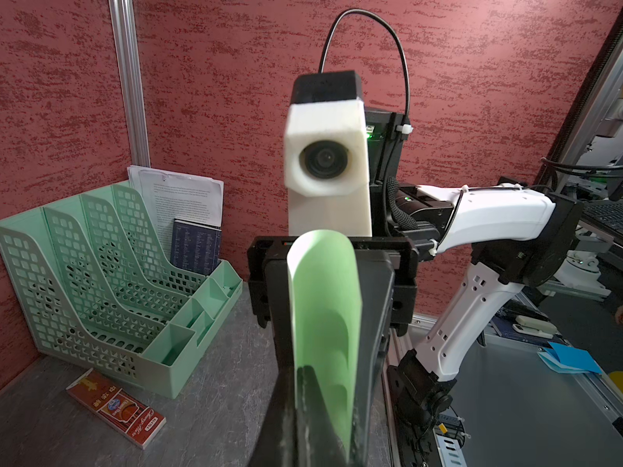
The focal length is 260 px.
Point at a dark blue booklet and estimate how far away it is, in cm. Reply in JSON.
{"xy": [196, 239], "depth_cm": 70.9}
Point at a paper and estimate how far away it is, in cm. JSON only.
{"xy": [186, 197], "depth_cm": 70.2}
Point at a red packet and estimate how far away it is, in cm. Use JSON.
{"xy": [131, 417], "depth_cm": 45.6}
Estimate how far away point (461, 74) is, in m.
0.559
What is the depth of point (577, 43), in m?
0.512
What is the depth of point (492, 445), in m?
0.509
